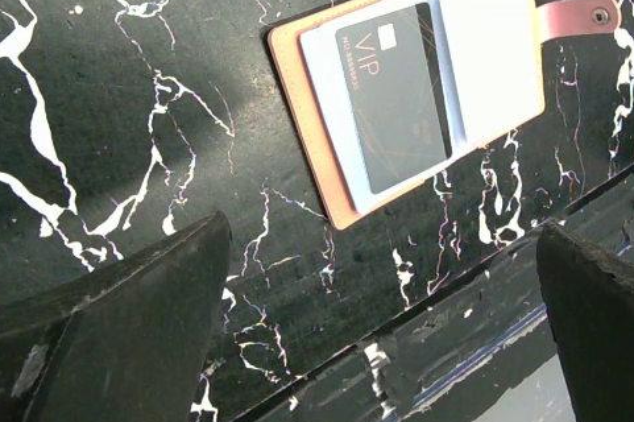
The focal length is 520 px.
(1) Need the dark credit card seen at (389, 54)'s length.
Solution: 8.3cm
